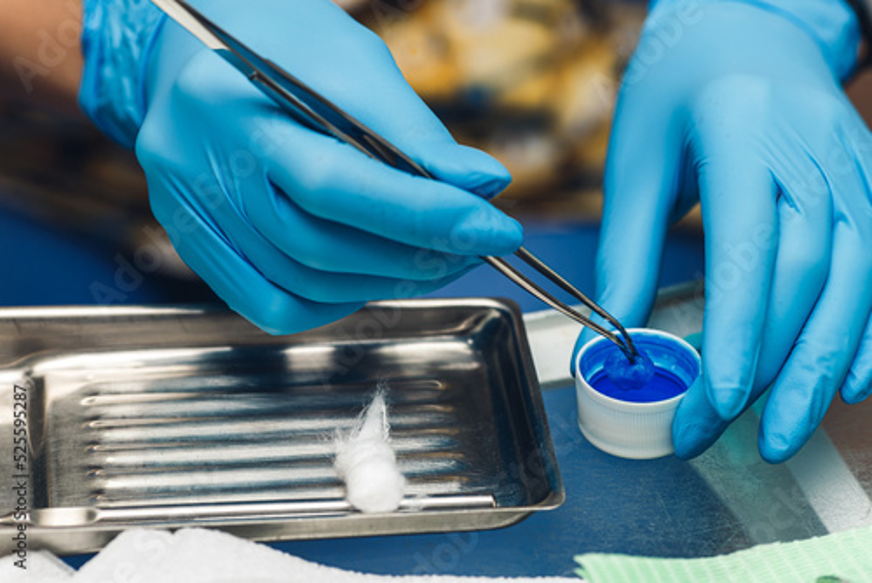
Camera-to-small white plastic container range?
29.5 centimeters
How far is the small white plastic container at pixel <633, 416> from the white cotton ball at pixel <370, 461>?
6.2 centimeters
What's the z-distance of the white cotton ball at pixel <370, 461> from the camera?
28.5 centimeters
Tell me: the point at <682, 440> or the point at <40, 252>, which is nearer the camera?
the point at <682, 440>
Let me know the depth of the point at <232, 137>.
28.2 centimeters
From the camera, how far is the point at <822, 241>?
29.7 centimeters
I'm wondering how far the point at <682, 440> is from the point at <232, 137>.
12.4 centimeters
